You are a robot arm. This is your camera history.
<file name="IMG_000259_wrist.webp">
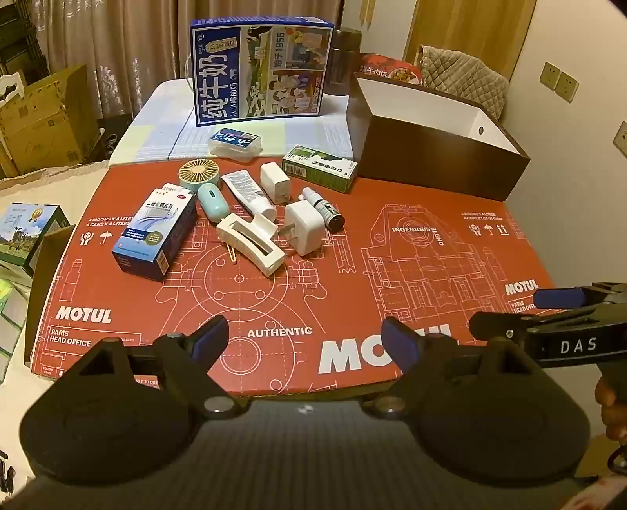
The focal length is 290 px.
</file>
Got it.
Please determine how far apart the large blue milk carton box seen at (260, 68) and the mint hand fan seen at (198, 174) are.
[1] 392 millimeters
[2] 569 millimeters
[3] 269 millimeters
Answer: 3
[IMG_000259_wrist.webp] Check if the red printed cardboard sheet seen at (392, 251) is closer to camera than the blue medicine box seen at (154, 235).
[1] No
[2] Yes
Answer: 1
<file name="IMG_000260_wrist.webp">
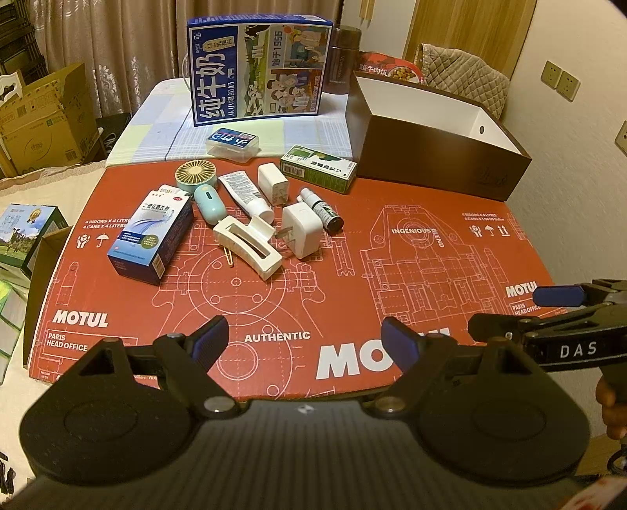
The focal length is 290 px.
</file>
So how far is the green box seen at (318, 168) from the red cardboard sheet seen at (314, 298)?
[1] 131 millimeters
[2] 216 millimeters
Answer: 2
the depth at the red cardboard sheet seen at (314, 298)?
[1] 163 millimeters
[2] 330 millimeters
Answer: 2
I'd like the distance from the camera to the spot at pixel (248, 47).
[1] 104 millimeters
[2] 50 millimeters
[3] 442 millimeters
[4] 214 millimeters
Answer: 3
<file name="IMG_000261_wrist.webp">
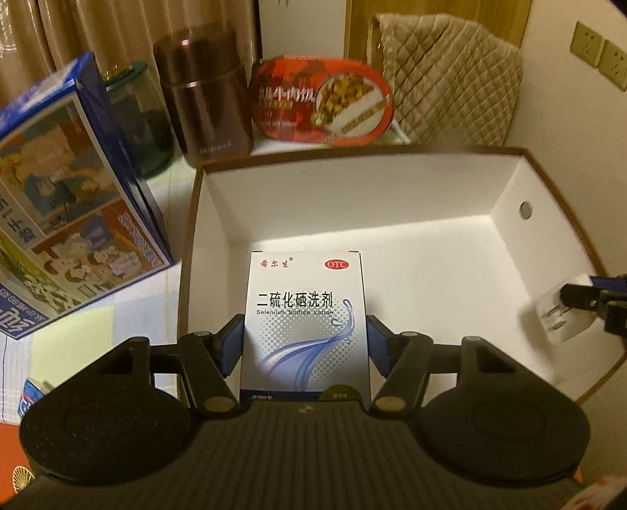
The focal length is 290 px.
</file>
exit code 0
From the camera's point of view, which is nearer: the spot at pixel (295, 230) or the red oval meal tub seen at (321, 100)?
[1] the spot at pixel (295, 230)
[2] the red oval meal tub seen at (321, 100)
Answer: 1
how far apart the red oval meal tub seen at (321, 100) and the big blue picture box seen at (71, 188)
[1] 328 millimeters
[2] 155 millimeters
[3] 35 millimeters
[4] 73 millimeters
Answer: 1
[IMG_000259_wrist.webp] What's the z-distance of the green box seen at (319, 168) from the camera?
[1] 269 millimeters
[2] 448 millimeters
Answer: 2
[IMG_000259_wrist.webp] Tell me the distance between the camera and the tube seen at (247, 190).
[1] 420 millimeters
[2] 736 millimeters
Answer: 1
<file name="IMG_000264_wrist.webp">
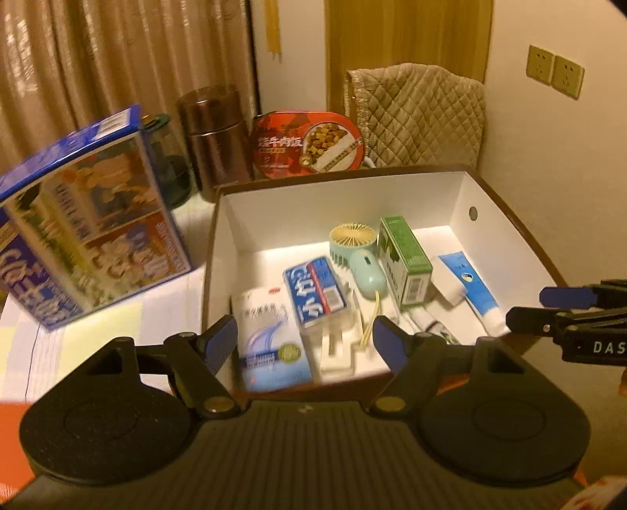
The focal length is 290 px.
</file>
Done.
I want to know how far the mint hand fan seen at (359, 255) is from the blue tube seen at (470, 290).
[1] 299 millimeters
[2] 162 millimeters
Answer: 2
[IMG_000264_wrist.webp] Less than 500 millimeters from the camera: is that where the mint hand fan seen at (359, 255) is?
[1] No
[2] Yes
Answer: 2
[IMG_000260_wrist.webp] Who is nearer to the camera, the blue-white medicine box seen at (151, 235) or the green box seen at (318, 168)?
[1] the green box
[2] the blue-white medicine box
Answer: 2
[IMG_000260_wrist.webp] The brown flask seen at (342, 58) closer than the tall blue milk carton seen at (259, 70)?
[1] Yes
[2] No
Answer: 2
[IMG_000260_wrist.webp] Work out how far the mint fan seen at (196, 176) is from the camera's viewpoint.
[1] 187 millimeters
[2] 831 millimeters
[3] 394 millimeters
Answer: 3
